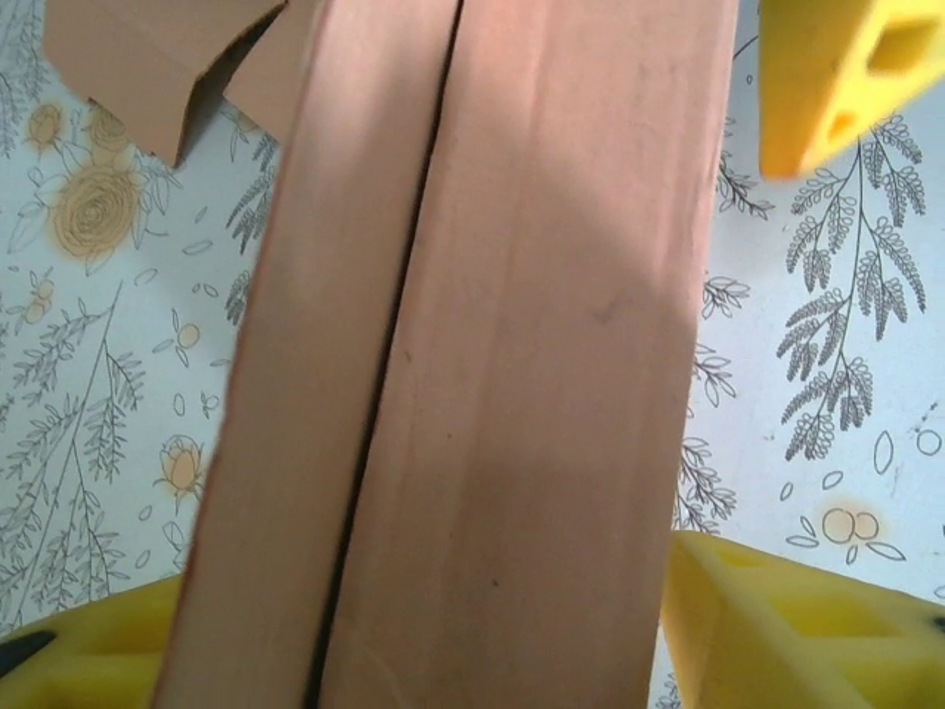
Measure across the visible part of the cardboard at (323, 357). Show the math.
Physical size: about 1.7 cm
Endpoints: (239, 338), (380, 371)
Size in the image = sqrt((380 - 239)^2 + (371 - 338)^2) = 145 px
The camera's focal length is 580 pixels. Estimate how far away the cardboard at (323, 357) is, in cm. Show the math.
Depth = focal length * physical size / size in the image = 580 * 1.7 / 145 = 6.8 cm
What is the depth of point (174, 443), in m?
0.206
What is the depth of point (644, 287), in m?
0.074
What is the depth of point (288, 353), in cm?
6.3
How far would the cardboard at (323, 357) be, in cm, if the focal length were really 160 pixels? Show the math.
Depth = focal length * physical size / size in the image = 160 * 1.7 / 145 = 1.9 cm
